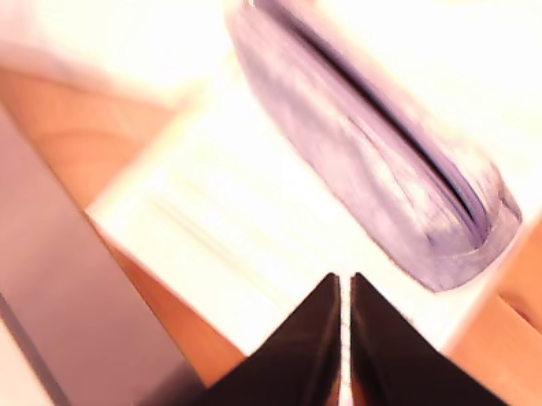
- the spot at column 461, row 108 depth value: 34.6 cm
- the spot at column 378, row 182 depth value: 25.6 cm
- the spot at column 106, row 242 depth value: 37.2 cm
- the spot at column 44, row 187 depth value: 40.4 cm
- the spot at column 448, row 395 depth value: 8.2 cm
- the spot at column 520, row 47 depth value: 35.4 cm
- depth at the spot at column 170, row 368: 32.6 cm
